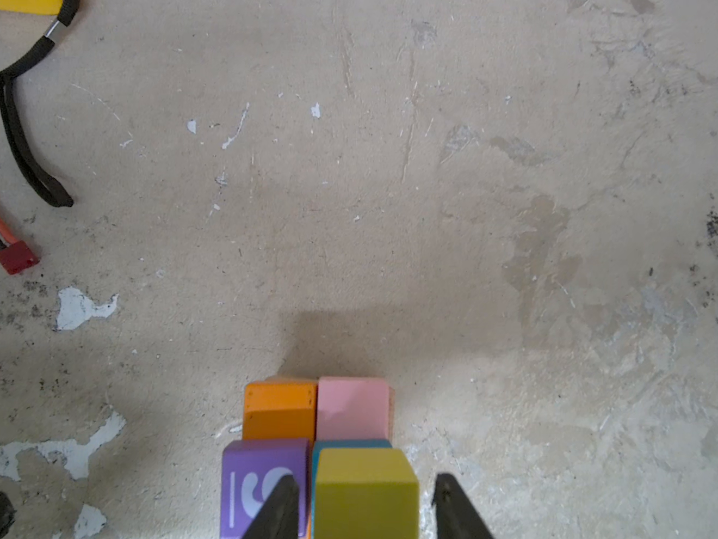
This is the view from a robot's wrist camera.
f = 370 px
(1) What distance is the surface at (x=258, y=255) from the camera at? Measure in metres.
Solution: 0.205 m
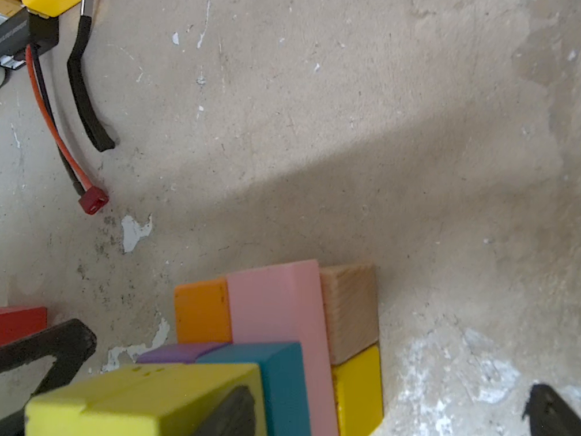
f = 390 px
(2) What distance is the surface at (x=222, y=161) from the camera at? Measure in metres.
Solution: 0.219 m
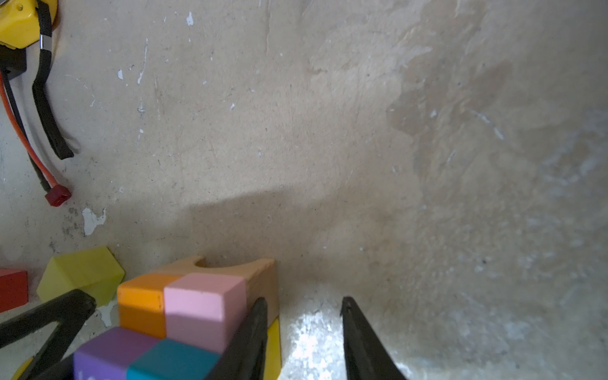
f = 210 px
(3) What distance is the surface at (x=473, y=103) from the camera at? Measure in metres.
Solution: 0.091 m
